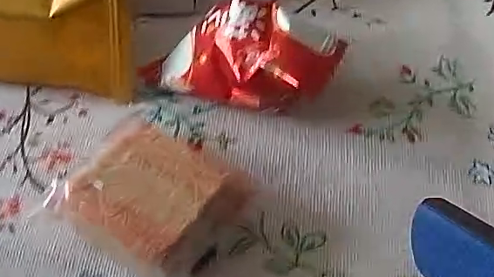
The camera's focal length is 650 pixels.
The real-world width of the orange wafer pack is close to 42 mm.
